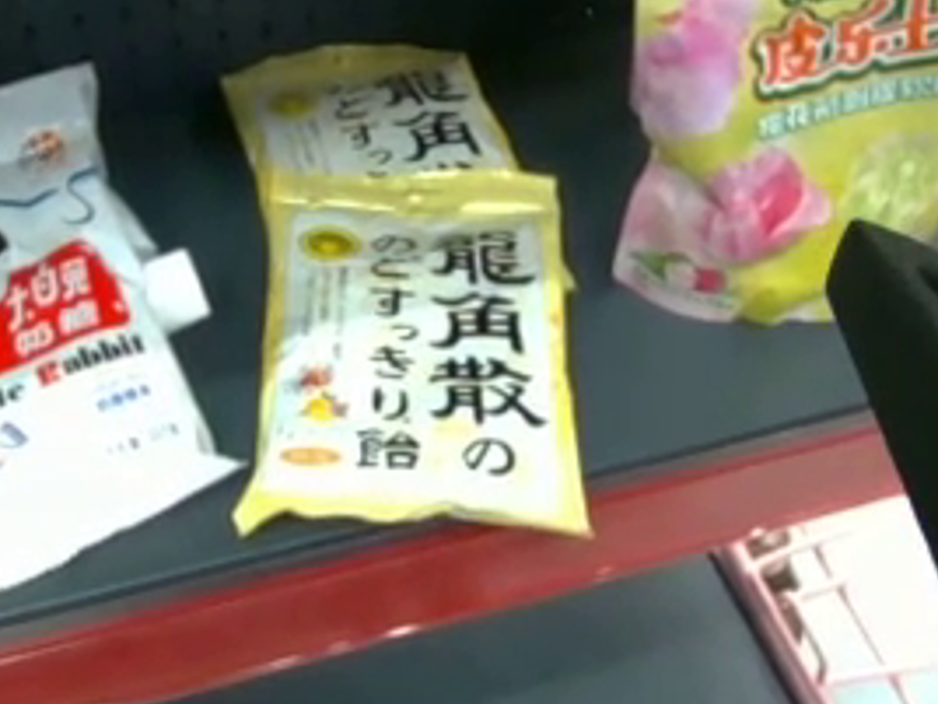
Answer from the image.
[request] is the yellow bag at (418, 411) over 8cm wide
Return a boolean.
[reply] True
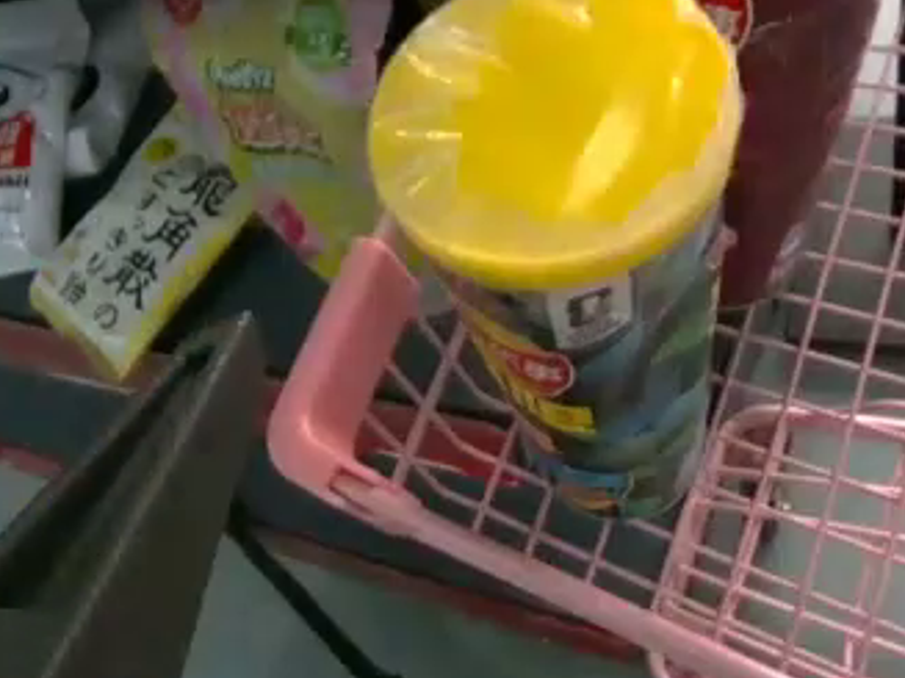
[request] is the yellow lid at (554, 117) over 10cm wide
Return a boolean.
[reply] False
